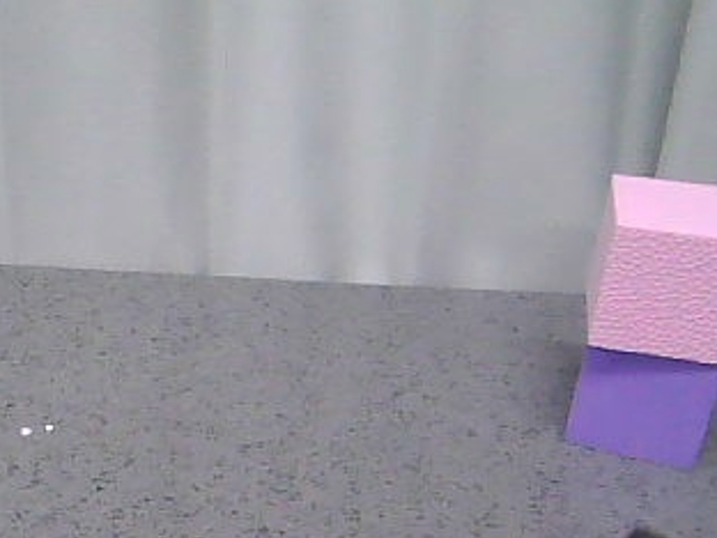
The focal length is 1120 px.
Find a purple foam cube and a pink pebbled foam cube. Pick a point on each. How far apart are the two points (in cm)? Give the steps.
Purple foam cube: pixel (640, 405), depth ≈ 53.2 cm
Pink pebbled foam cube: pixel (681, 244), depth ≈ 48.3 cm
Offset across the image ≈ 6.8 cm
Depth offset = 53.2 - 48.3 = 4.9 cm
Total distance = √(offset across the image² + depth offset²) = √(6.8² + 4.9²) = 8.4 cm
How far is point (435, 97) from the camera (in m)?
0.639
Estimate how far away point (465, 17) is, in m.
0.615
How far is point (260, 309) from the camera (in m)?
0.668
